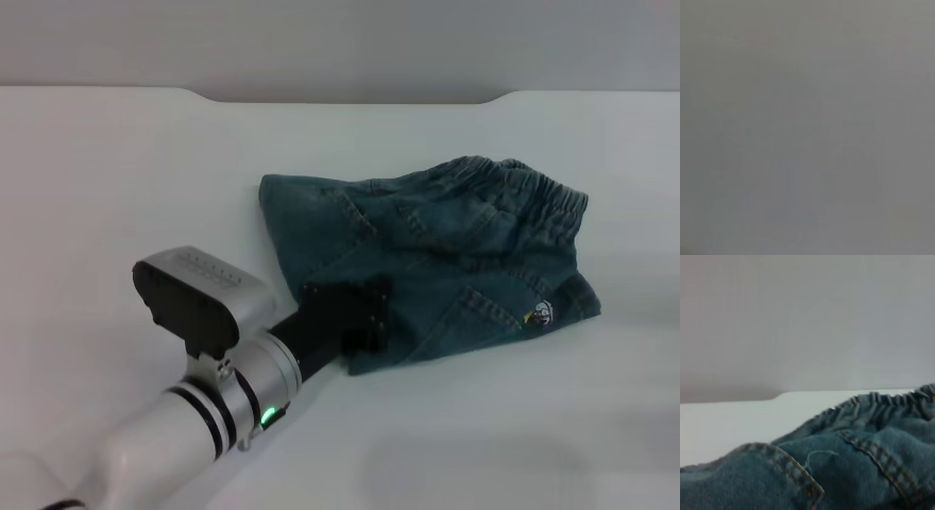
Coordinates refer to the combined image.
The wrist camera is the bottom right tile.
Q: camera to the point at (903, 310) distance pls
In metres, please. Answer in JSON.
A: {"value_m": 0.576}
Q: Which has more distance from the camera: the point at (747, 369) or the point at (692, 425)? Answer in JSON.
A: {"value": "point at (747, 369)"}
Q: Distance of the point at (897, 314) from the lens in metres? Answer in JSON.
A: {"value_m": 0.571}
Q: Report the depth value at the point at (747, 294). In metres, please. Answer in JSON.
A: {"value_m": 0.413}
